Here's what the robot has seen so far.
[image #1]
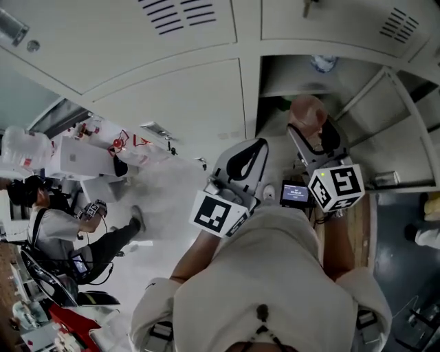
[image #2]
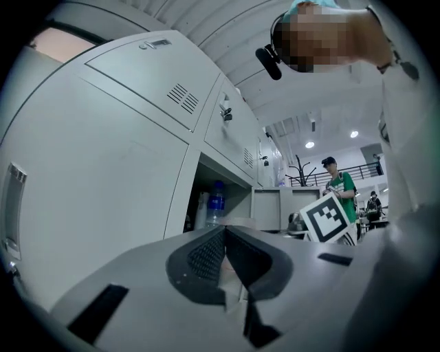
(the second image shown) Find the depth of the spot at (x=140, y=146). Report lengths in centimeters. about 12.2 cm
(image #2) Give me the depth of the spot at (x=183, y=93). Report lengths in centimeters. about 19.2 cm
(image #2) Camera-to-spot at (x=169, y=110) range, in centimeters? about 16.2 cm
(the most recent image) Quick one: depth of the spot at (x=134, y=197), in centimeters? about 10.8 cm
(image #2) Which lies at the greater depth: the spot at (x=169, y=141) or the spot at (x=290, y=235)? the spot at (x=169, y=141)
